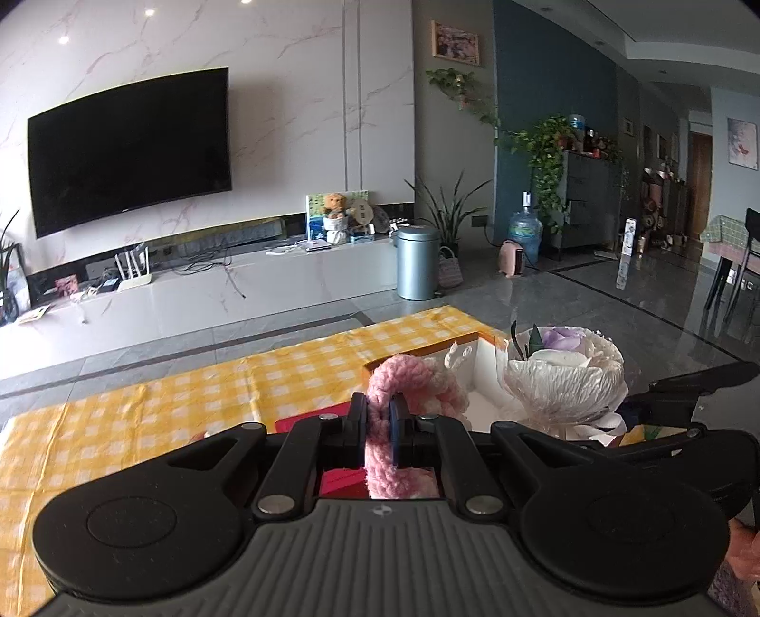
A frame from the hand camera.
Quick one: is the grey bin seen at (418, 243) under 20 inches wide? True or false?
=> true
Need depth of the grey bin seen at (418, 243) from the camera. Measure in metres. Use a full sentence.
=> Relative to the camera, the grey bin seen at (418, 243) sits at a depth of 1.887 metres.
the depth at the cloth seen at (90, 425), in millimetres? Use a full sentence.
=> The distance from the camera to the cloth seen at (90, 425) is 465 millimetres.
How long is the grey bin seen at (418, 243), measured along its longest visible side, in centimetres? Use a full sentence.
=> The maximum extent of the grey bin seen at (418, 243) is roughly 42.1 centimetres.
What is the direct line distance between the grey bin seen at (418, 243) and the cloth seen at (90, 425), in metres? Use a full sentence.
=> Measured in 3D, the distance from the grey bin seen at (418, 243) to the cloth seen at (90, 425) is 1.709 metres.
